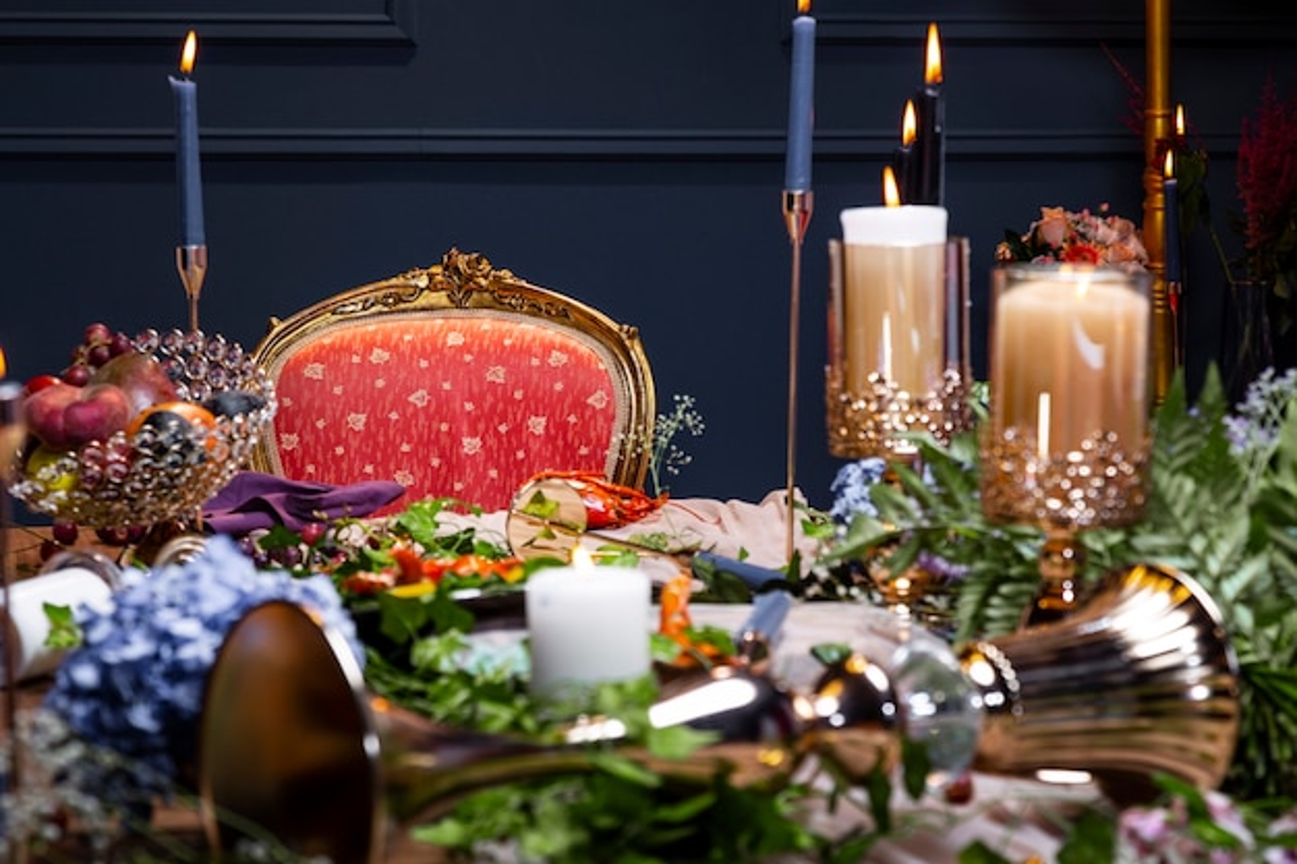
Could you tell me the width of the gold-rimmed candle holder at (896, 353)? (Unit: metres) Roughly is fine. Leave out the unit. -> 0.1
How much length does the decorative fruit bowl at (156, 442) have? (Unit: metres) Roughly is fine. Leave out the unit. -> 0.2
What's the overall length of the gold-rimmed candle holder at (896, 353)? (Unit: metres) Roughly is fine. Leave out the unit. -> 0.3
